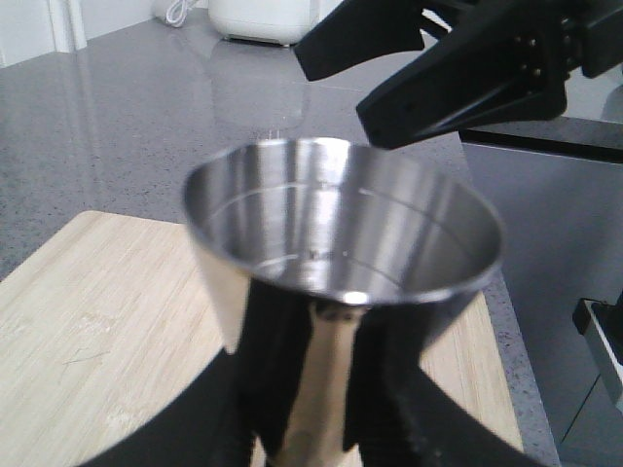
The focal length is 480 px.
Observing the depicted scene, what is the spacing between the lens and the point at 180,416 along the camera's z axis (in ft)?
0.223

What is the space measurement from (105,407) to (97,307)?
0.067 meters

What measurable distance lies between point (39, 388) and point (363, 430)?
0.613ft

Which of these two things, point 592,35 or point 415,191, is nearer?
point 415,191

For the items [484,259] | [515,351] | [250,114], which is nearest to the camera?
[484,259]

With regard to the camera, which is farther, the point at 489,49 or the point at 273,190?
the point at 489,49

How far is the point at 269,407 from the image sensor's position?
0.079 m

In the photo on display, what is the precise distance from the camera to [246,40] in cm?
96.8

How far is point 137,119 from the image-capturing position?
55.6 centimetres

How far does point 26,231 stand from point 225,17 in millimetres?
690

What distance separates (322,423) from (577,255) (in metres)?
0.856

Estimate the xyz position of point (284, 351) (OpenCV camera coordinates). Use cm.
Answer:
(-0.4, 1.9, 6.6)

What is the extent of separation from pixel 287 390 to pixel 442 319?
2.6 centimetres

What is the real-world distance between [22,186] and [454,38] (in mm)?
373

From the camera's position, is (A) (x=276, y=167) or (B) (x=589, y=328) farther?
(B) (x=589, y=328)

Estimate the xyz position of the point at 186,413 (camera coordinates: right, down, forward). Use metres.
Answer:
(-0.018, 0.028, 0.069)

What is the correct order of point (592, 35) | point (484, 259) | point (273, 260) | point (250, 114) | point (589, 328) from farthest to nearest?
point (250, 114) → point (589, 328) → point (592, 35) → point (273, 260) → point (484, 259)

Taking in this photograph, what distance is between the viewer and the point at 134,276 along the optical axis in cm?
28.6

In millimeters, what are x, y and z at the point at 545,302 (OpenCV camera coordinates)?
(417, 157, 865)

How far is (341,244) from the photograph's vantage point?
113mm

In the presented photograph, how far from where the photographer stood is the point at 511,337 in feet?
0.965

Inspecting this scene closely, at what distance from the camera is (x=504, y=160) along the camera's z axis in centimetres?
75.3

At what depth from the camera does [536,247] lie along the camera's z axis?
81.6cm
